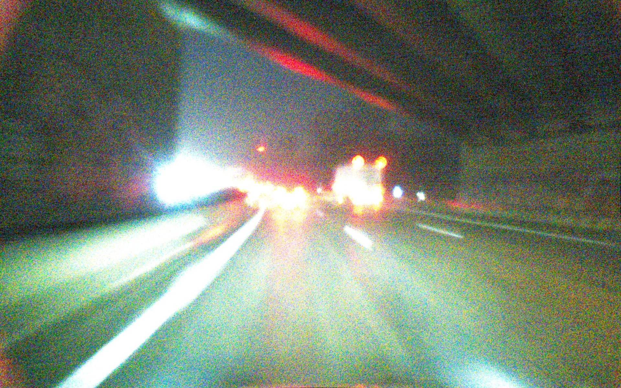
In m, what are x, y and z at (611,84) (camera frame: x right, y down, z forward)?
(13.31, -4.55, 23.51)

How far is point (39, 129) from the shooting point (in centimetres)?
718

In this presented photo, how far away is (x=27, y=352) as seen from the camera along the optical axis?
4951 mm

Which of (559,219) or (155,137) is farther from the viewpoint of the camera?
(559,219)

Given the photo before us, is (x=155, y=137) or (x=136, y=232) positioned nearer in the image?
(x=136, y=232)

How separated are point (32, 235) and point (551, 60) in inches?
551

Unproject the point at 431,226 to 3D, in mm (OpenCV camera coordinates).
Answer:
(4913, 1436, 22092)

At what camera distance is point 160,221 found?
11.6m

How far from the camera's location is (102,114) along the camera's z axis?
918cm

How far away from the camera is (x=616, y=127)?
23050 millimetres

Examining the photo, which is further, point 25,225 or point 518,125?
point 518,125

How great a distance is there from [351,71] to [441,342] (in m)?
19.4

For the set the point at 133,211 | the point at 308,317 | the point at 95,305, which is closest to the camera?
the point at 308,317

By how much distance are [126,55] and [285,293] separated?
5783 millimetres

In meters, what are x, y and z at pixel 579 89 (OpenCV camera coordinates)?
(12.62, -4.62, 24.98)

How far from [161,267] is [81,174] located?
3067mm

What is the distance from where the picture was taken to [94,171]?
8.99 meters

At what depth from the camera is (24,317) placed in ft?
17.5

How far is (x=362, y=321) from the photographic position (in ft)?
20.3

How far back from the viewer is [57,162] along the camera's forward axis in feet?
25.5

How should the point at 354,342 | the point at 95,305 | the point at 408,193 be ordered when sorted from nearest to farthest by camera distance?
the point at 354,342
the point at 95,305
the point at 408,193

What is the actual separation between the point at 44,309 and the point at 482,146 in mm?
36124

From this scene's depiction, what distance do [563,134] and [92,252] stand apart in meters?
25.8
